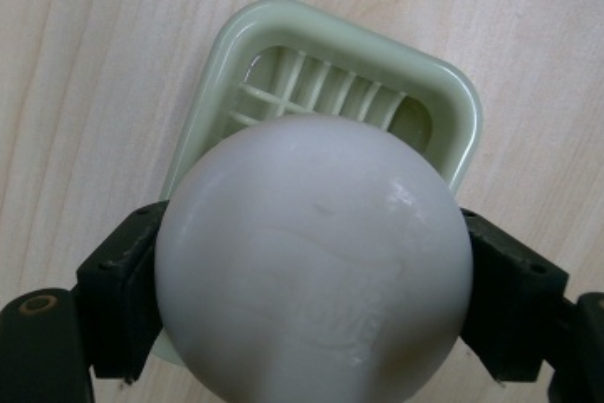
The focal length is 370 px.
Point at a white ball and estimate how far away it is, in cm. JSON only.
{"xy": [314, 259], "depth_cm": 6.6}
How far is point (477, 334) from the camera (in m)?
0.077
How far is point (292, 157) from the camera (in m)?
0.066
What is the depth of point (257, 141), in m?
0.068
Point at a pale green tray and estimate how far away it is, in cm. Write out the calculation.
Pixel: (463, 108)
Edges: (193, 100), (474, 93)
Size in the image = sqrt((474 - 193)^2 + (100 - 93)^2) = 281 px
Physical size ≈ 8.4 cm
Distance from the camera = focal length * physical size / size in the image = 370 * 8.4 / 281 = 11.1 cm
